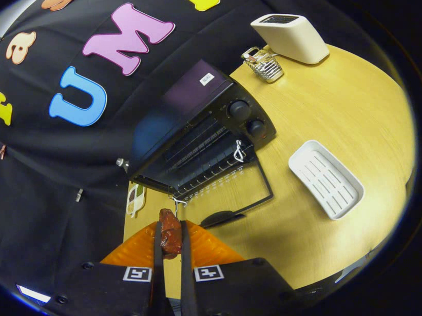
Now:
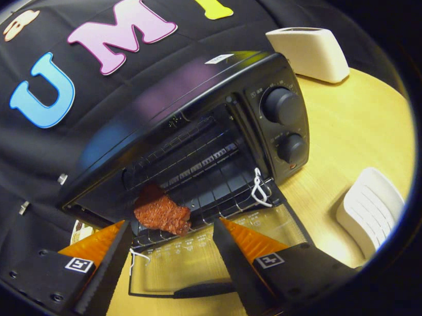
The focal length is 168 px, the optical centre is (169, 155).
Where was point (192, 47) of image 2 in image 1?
[192, 40]
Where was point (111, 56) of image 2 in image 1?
[127, 59]
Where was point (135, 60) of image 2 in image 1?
[149, 59]
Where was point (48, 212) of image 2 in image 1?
[101, 194]
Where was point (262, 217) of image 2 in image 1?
[244, 169]
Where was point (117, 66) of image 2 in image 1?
[135, 67]
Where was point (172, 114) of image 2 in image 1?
[186, 124]
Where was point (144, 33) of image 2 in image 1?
[148, 35]
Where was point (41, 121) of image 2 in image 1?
[83, 121]
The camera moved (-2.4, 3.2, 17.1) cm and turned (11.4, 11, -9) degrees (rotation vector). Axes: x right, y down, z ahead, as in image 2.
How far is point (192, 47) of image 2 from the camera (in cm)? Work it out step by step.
In image 1: (192, 40)
Lens distortion: too large to triangulate
Depth by eye ≈ 50.8 cm
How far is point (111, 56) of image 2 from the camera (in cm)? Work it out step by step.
In image 1: (127, 59)
Lens distortion: too large to triangulate
Depth by eye ≈ 50.3 cm
